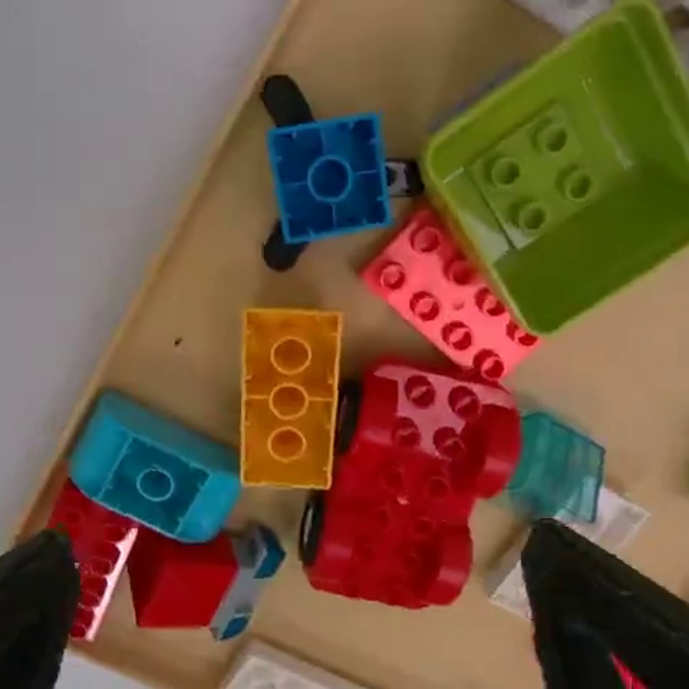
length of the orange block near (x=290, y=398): 2.5 inches
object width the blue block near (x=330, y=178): 1.3 inches
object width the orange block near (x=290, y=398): 1.3 inches
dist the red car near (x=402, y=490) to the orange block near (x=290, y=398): 2.1 inches
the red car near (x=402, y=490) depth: 8.0 inches
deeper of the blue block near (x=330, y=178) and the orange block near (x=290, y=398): the orange block
